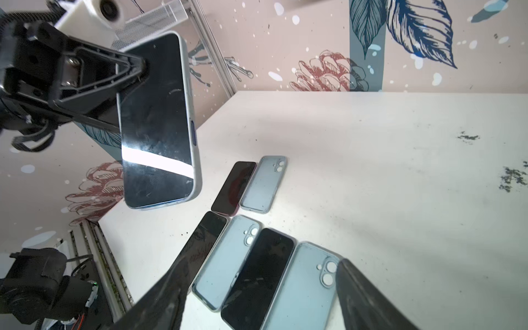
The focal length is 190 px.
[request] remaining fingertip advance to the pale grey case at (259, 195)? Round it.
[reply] About 29 cm.
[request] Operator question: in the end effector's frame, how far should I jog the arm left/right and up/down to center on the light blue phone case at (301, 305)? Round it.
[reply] Right: 6 cm, then down: 20 cm.
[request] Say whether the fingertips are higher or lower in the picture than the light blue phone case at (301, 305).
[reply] Higher.
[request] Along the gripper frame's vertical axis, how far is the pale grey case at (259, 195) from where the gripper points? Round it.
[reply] Down: 17 cm.
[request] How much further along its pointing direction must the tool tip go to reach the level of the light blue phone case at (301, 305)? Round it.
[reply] About 9 cm.
